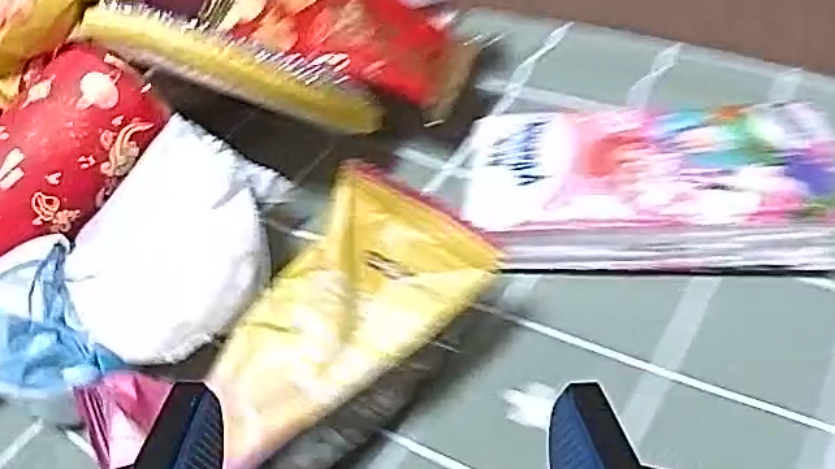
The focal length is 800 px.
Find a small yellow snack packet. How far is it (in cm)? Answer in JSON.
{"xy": [392, 266], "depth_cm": 19.6}
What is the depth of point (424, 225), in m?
0.199
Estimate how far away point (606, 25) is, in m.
0.323
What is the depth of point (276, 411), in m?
0.181
